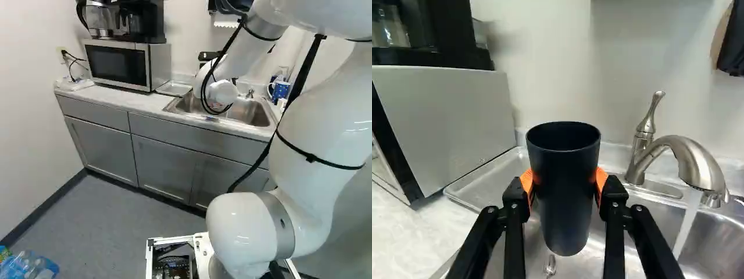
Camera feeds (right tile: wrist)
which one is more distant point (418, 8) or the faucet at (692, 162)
point (418, 8)
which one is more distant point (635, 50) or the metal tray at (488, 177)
metal tray at (488, 177)
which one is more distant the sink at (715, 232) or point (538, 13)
point (538, 13)
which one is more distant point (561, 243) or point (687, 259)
point (687, 259)
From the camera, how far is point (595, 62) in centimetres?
45.1
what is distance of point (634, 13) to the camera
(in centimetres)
37.1
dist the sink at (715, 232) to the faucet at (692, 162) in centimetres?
31.9
